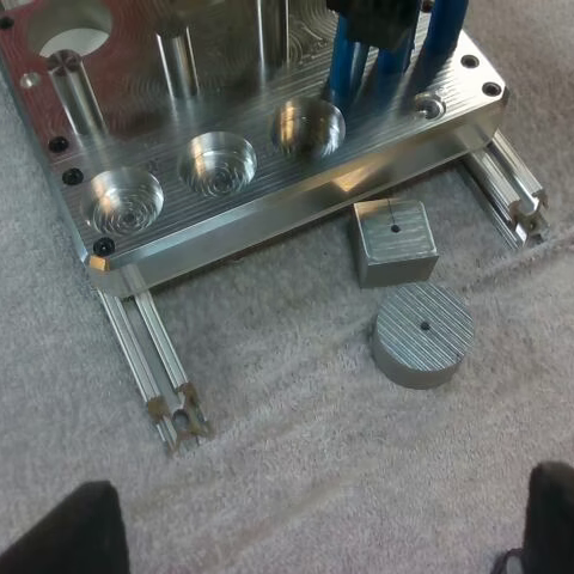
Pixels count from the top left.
Suppose the picture is rotated 270 degrees counterclockwise. Is the round ribbed disc then in the bottom or top half? Answer: bottom
If this photo were rotated 90 degrees counterclockwise, would the round ribbed disc end up nearer the top or bottom? Answer: top
